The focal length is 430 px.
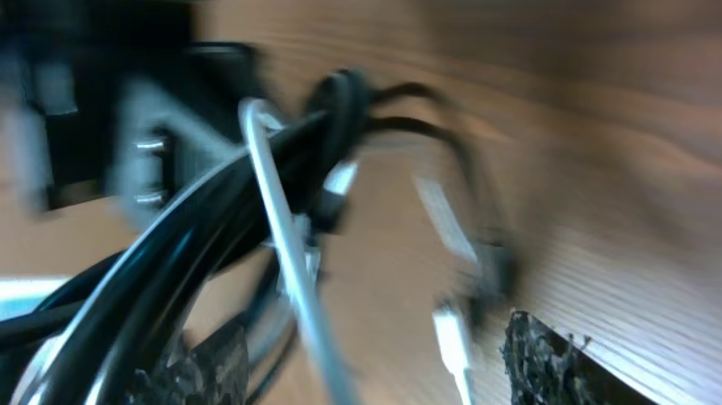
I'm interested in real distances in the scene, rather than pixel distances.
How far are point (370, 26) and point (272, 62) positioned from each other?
181mm

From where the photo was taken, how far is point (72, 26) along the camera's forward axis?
0.128m

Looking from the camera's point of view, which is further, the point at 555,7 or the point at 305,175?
the point at 555,7

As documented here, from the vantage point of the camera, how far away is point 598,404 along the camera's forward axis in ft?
0.198

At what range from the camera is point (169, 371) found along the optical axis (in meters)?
0.069

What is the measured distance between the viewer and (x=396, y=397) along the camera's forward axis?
0.888 ft

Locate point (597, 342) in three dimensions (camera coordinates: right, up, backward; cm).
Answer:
(10.0, -5.9, -17.6)

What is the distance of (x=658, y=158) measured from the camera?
0.164m

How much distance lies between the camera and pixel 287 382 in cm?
39.2

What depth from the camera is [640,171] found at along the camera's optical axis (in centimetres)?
16.9

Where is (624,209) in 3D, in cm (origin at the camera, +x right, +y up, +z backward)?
(10.8, -0.3, -17.2)

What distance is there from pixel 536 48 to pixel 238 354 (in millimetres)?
198

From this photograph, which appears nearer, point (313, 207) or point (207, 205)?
point (207, 205)

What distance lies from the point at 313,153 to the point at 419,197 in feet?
0.472

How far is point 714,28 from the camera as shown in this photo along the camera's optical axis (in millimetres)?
153

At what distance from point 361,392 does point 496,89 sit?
223 mm

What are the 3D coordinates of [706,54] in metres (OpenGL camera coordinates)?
(0.128, 0.055, -0.154)

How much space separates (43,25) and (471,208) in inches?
7.81

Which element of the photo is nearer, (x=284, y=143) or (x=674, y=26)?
(x=284, y=143)

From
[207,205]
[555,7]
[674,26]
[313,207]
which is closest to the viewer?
[207,205]

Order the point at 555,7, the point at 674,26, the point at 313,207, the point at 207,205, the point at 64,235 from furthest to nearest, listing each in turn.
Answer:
the point at 64,235
the point at 555,7
the point at 674,26
the point at 313,207
the point at 207,205

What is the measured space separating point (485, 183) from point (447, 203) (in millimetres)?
28

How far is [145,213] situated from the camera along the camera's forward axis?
0.150 m
